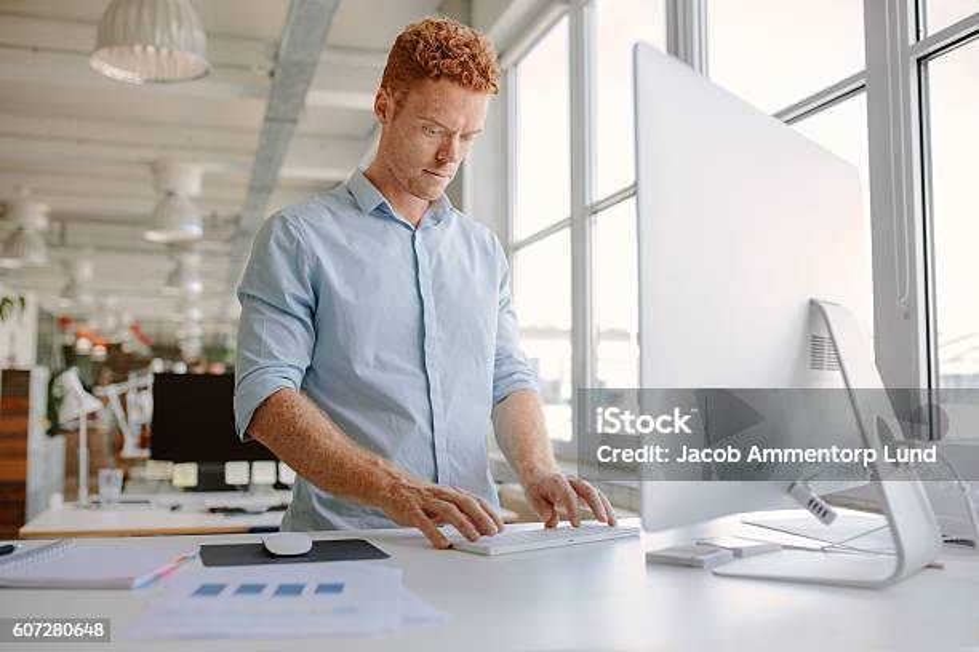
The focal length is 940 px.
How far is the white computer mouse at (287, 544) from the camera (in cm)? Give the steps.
Edge pixels: (262, 544), (312, 544)
Actual size ≈ 6.2 cm
Size in pixels = 312 - 262 = 50 px
Depth = focal length * actual size / size in pixels = 940 * 6.2 / 50 = 116.6 cm
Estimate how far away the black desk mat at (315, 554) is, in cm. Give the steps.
Edge pixels: (199, 556), (381, 549)
Actual size ≈ 22.9 cm
Size in pixels = sqrt((381 - 199)^2 + (556 - 549)^2) = 182 px
Depth = focal length * actual size / size in pixels = 940 * 22.9 / 182 = 118.3 cm
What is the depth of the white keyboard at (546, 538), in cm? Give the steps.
Edge pixels: (453, 549), (636, 525)
Actual size ≈ 25.4 cm
Size in pixels = sqrt((636 - 453)^2 + (549 - 525)^2) = 185 px
Depth = focal length * actual size / size in pixels = 940 * 25.4 / 185 = 129.1 cm
